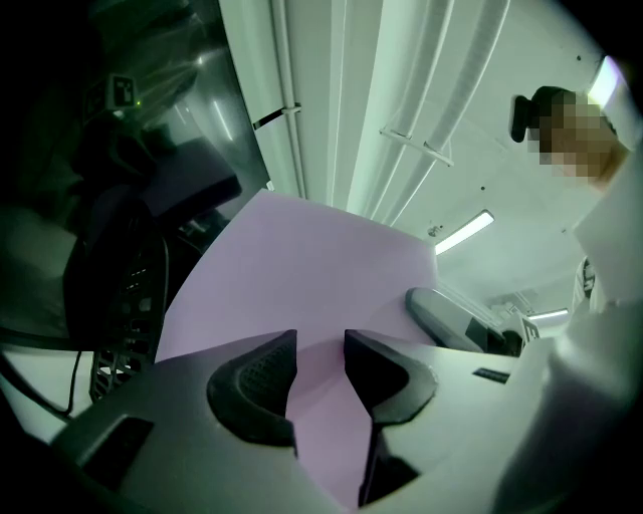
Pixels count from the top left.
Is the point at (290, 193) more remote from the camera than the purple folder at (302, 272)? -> Yes
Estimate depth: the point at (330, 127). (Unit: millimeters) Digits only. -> 631
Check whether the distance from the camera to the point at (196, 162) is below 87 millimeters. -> No
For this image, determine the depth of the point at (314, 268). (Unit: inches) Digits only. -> 5
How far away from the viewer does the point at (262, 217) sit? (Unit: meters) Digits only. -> 0.14
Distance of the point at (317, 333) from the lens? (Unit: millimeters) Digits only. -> 104
